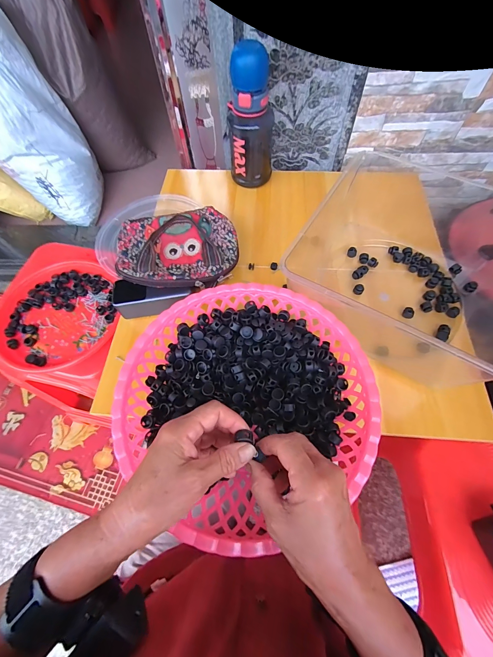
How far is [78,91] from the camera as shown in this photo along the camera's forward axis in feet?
3.664

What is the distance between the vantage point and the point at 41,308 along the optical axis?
548 millimetres

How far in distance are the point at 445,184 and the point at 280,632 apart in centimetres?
90.5

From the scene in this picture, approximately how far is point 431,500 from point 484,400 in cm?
16.3

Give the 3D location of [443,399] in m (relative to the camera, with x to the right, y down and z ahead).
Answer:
(0.294, 0.105, 0.421)

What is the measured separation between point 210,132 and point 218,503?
0.868 metres

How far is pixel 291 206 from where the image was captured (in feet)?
2.008

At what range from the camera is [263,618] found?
25.5cm

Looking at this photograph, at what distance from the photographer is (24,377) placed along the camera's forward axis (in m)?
0.583

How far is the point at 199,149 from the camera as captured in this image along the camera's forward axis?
81.6 centimetres

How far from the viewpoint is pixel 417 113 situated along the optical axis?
57.6 cm

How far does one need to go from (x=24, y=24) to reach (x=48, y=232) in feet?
2.284

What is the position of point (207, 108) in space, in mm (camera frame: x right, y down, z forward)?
(-100, -567, 728)

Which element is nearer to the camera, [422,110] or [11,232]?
[422,110]

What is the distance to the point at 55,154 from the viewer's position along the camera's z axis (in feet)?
3.629

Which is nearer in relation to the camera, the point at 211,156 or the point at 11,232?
the point at 211,156

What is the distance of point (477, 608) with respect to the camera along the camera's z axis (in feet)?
1.169

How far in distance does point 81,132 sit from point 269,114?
41.10 inches

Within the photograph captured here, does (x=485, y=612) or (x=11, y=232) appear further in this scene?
(x=11, y=232)

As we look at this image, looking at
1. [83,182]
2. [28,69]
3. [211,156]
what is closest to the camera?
[211,156]

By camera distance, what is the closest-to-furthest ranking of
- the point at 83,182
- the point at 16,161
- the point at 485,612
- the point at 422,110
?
the point at 485,612 < the point at 422,110 < the point at 16,161 < the point at 83,182

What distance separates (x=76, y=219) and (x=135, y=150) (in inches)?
19.04

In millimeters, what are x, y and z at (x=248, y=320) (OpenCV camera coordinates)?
(3, -11, 405)
